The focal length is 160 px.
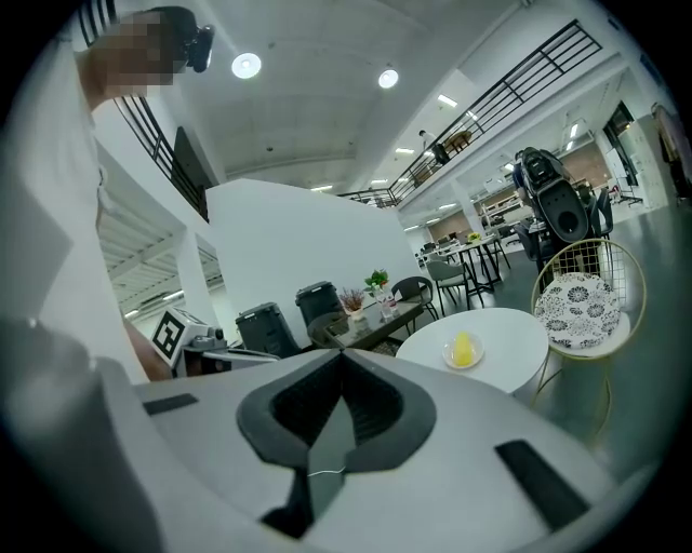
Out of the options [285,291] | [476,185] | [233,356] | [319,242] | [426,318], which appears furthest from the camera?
[476,185]

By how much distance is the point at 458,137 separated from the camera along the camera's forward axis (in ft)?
10.231

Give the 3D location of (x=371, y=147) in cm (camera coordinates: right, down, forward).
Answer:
(91.2, -428.6, 478.2)

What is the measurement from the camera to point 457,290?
8.765 ft

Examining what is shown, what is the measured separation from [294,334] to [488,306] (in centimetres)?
281.8

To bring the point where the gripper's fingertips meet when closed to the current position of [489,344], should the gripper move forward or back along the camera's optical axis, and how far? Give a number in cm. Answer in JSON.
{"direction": "forward", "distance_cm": 26.4}

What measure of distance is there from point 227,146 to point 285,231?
3674 millimetres

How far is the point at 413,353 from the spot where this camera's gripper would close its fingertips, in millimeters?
546

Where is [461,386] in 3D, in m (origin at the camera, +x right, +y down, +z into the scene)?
(0.047, 0.046, 0.049)

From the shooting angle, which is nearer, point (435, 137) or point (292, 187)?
point (292, 187)

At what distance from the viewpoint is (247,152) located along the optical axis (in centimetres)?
386.9

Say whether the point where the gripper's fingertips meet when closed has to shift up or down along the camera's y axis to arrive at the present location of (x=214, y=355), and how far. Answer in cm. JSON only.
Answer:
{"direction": "down", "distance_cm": 5.5}

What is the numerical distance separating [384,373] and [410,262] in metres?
3.933

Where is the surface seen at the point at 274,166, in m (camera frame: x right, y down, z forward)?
(-2.397, -3.569, 4.728)

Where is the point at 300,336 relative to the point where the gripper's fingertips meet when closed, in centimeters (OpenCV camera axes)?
(-72.9, 101.0, 242.5)

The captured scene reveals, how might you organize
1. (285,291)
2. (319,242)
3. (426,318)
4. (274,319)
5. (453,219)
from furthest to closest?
(453,219) > (319,242) > (285,291) > (426,318) > (274,319)

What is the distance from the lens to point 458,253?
7.387ft

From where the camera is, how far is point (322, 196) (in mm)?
3220

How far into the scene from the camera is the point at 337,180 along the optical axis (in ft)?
20.670

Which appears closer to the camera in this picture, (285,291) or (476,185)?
(285,291)

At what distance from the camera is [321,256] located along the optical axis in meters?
2.948

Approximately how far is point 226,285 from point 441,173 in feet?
18.547

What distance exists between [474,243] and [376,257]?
182.2 centimetres

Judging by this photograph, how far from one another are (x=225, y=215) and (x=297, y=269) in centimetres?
171.5

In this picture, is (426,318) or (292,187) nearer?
(426,318)

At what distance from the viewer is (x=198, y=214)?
201.5 cm

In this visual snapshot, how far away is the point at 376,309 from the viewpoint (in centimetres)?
136.3
